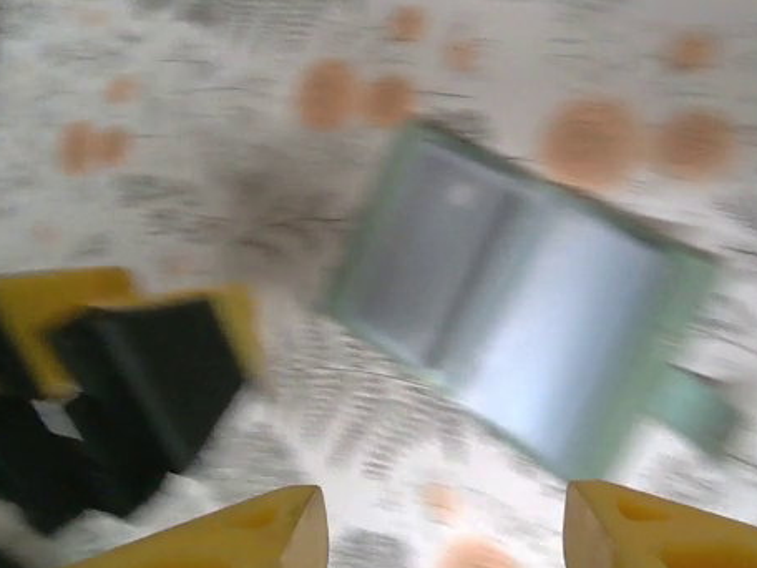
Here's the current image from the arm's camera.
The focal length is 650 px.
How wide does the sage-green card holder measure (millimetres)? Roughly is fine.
About 106 millimeters
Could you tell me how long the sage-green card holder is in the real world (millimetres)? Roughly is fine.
About 188 millimeters
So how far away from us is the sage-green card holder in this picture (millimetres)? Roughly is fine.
About 276 millimeters
